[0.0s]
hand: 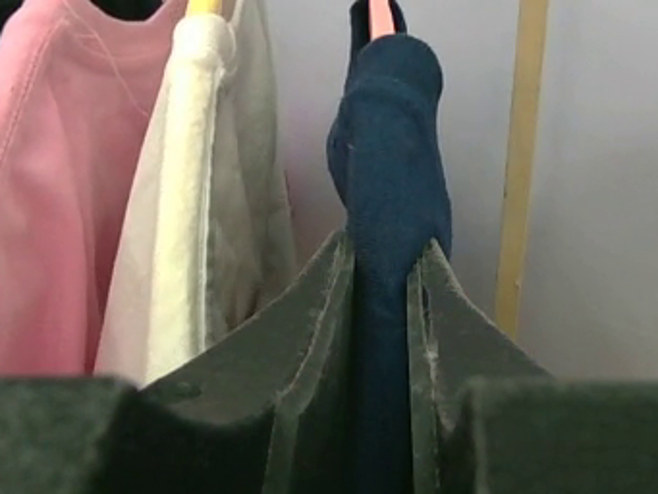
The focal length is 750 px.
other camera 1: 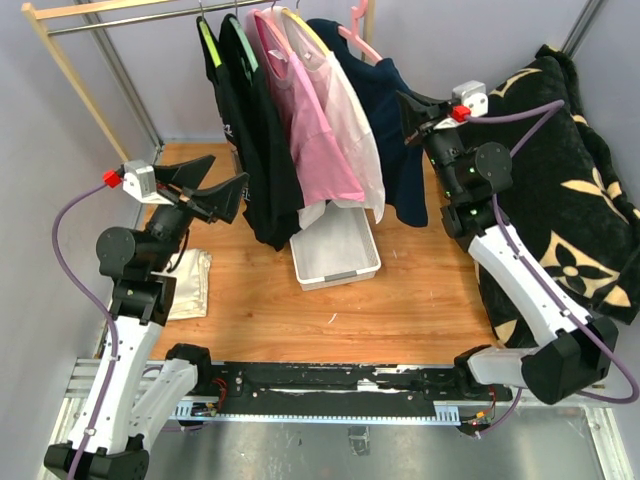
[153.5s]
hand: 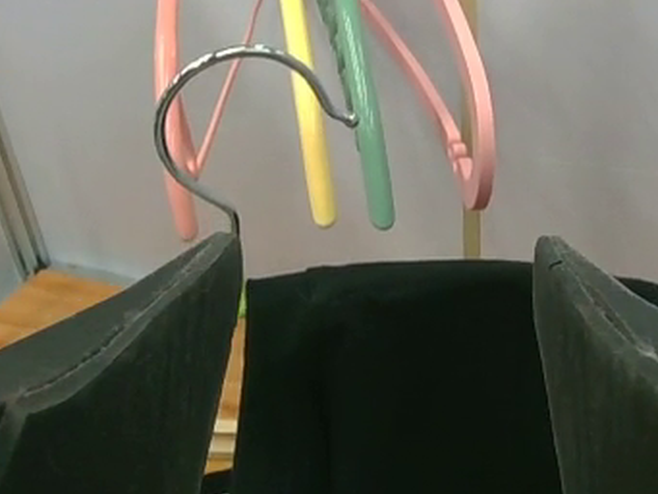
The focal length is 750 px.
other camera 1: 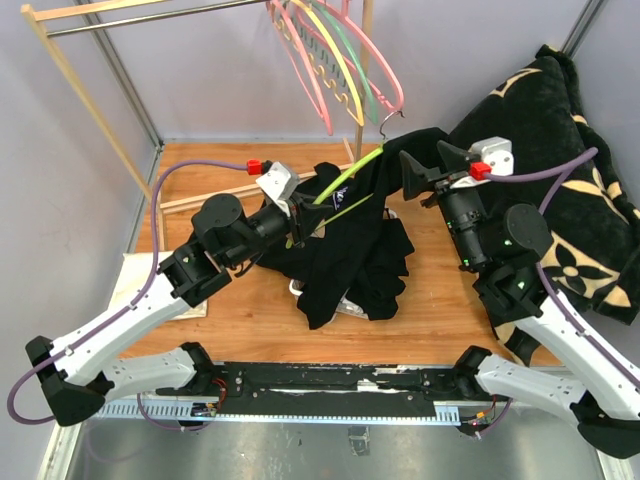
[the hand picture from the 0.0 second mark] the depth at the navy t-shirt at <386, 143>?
0.146 meters.

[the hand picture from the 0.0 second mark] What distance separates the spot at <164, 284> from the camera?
0.231 meters.

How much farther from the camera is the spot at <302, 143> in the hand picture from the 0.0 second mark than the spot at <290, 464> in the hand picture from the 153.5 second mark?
0.400 meters.

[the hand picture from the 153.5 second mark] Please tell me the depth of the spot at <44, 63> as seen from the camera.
0.886 meters.

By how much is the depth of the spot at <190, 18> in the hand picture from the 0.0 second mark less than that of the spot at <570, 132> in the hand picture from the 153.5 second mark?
0.387 meters.

